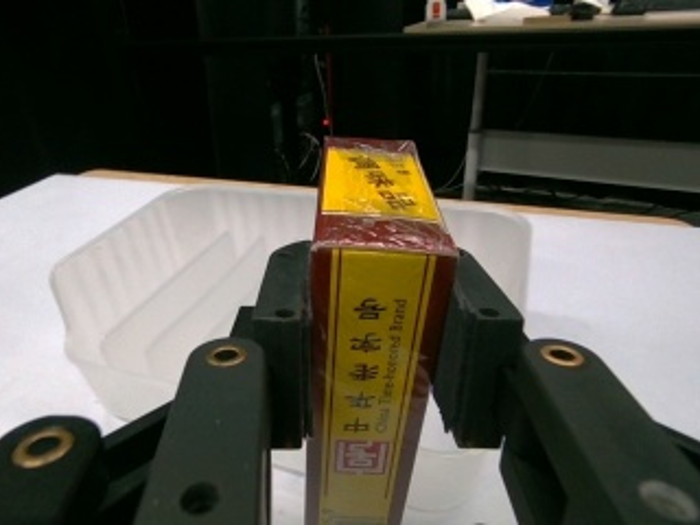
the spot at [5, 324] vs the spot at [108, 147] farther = The spot at [108, 147]
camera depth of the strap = Not visible
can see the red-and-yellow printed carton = True
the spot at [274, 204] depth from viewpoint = 315 mm
